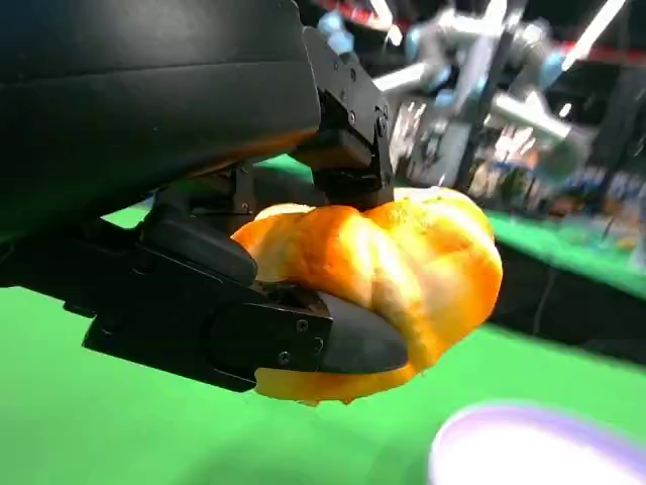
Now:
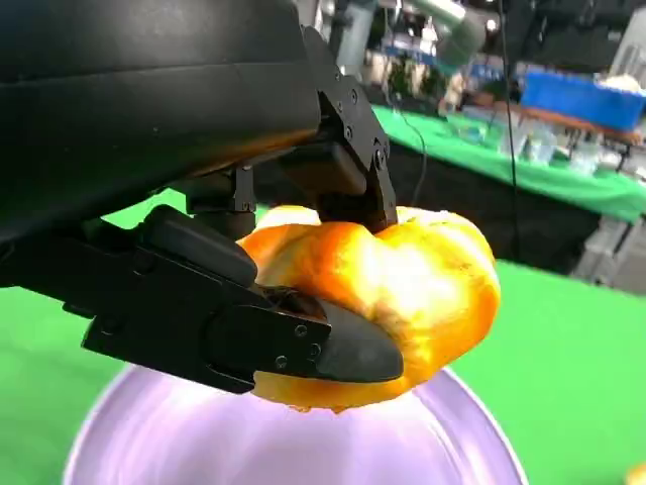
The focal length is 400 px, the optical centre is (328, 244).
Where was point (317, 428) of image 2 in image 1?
out of view
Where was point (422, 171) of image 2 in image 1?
[548, 282]
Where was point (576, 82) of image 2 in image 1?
out of view
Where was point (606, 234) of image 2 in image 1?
out of view
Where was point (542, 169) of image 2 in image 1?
out of view
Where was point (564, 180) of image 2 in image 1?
out of view
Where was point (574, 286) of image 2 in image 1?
out of view
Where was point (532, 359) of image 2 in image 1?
out of view
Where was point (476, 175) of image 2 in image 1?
[605, 287]
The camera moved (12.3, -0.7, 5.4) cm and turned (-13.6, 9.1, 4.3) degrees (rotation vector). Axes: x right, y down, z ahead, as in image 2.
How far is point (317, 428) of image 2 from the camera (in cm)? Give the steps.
In image 1: out of view, so can't triangulate
Depth by eye ≈ 20.8 cm
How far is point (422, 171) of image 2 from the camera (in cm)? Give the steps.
In image 1: (548, 282)
Lens distortion: small
Corrected for the turn = (548, 282) rotated by (13.6, -9.1, -4.3) degrees = (471, 174)
Disparity in x = 471 - 422 = 49 px
Pixels from centre = 471 - 328 = 143 px
Depth = (focal length · move right - pixels from centre · move ahead) / disparity = (400 · 12.3 - 143 · 5.4) / 49 = (4920 - 772.2) / 49 = 4147.8 / 49 = 84.6 cm
